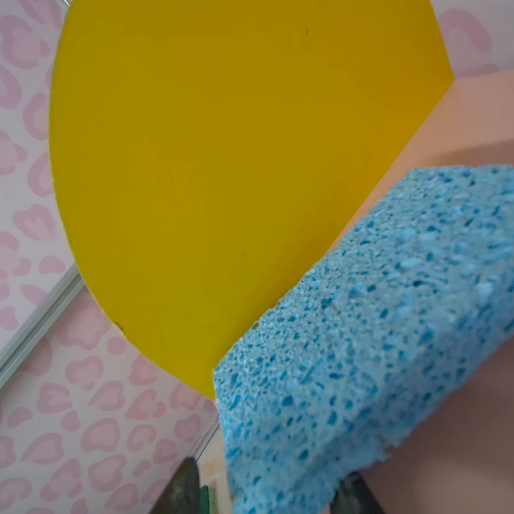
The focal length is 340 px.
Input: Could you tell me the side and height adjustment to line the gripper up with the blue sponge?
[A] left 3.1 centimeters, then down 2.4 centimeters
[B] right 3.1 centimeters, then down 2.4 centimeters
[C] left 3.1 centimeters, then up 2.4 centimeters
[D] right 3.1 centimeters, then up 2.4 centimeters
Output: D
